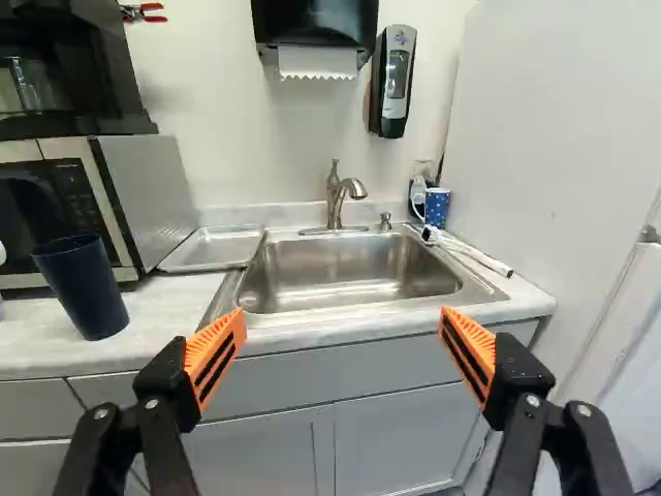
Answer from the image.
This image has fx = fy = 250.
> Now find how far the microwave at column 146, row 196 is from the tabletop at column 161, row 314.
29.5 centimetres.
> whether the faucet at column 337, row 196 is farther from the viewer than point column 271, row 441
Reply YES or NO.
YES.
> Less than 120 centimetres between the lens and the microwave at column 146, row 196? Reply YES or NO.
YES.
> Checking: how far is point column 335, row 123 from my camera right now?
85.6 centimetres.
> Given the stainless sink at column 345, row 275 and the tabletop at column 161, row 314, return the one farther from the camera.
The stainless sink.
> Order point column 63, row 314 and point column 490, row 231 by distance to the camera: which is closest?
Point column 63, row 314.
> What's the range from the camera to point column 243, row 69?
74.8 centimetres.
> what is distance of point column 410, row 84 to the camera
76.8 centimetres.
